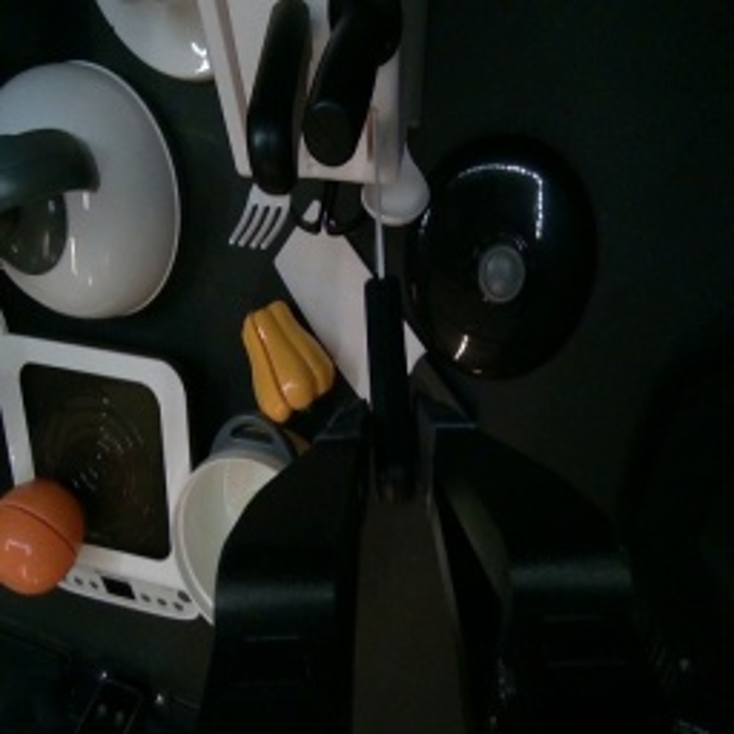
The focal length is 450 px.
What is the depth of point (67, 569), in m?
0.317
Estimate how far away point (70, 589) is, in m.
0.382
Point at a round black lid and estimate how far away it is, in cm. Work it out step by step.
Position in the image: (494, 259)
Edge pixels: (405, 258), (594, 258)
Size in pixels = 594 - 405 = 189 px
Actual size ~ 10.8 cm
Distance = focal length * actual size / size in pixels = 450 * 10.8 / 189 = 25.7 cm
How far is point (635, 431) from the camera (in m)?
0.296
